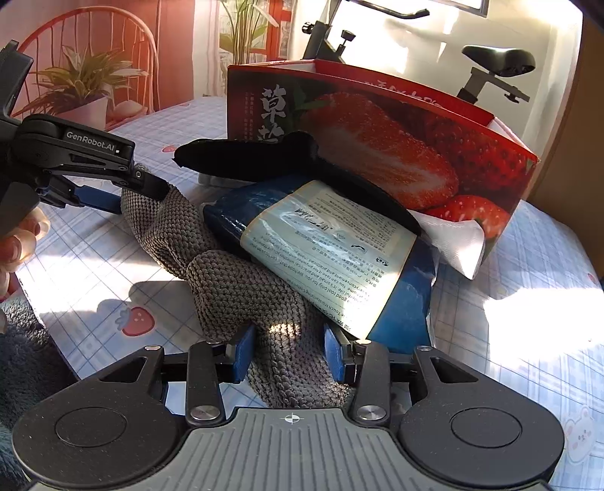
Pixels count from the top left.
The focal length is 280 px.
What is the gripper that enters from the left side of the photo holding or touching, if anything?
It is holding one end of a grey knitted fabric item.

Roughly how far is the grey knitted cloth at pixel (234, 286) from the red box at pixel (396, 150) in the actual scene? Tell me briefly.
Roughly 17.3 cm in a straight line.

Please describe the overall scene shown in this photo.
A table covered with a pale blue and white checked cloth holds a grey knitted item, a blue packet with a cream label, a black object and a red box printed with strawberries. Black gripper devices reach in from the left and the bottom of the view. An exercise bike, a chair and potted greenery appear in the background.

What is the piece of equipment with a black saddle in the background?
An exercise bike

